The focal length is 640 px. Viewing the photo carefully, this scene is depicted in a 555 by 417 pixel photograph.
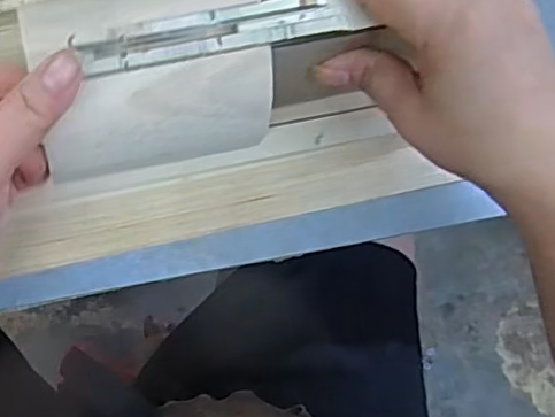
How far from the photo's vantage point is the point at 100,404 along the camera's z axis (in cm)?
37.6

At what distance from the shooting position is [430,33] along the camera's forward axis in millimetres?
274

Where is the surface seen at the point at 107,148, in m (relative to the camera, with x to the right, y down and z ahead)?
(-0.073, -0.026, 0.270)

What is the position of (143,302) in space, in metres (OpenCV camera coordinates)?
(-0.217, 0.151, 1.002)

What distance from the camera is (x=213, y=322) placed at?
513 millimetres

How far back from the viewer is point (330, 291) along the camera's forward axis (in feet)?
1.56

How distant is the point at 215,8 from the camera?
275 millimetres

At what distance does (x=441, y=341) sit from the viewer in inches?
44.49

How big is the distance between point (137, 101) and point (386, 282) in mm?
297

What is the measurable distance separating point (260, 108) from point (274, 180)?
0.07 m

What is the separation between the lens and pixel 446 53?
10.76 inches

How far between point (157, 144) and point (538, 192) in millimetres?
151

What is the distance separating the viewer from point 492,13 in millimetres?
273

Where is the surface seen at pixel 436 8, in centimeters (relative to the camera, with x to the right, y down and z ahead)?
(5.4, -7.2, 27.1)

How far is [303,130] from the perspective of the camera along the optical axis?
1.156 feet
